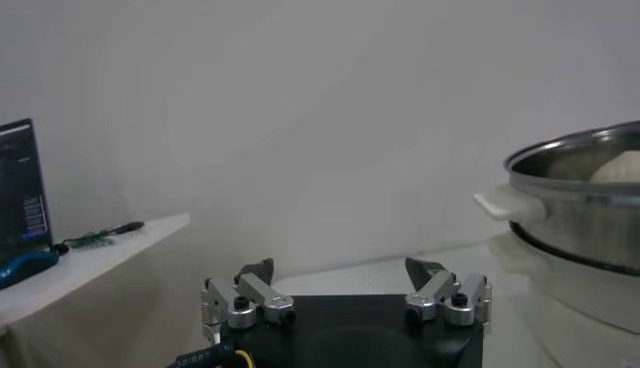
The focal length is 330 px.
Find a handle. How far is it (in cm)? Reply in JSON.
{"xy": [507, 205], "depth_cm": 32.4}
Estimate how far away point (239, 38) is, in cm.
66.4
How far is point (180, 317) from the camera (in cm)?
83.4
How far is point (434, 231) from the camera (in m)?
0.698
